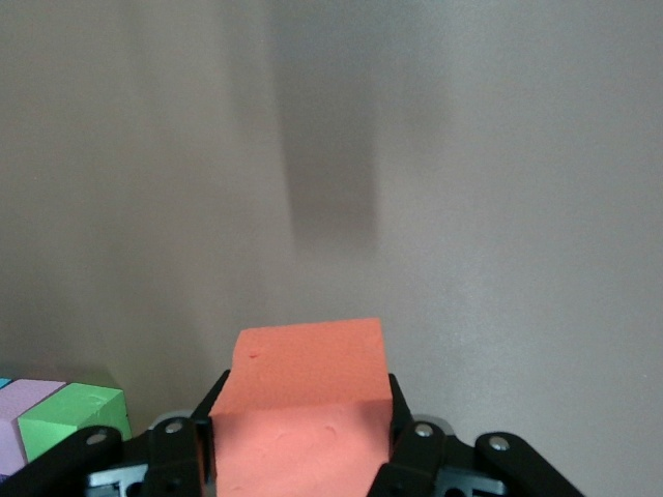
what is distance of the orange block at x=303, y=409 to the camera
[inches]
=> It's 4.8 inches away.
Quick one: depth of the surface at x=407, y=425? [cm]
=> I'd say 11.9 centimeters.
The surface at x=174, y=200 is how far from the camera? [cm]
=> Close to 32.6 centimeters.
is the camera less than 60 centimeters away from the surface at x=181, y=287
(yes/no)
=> yes
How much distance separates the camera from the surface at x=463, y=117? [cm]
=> 26.6 centimeters from the camera.
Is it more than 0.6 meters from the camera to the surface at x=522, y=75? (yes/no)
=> no
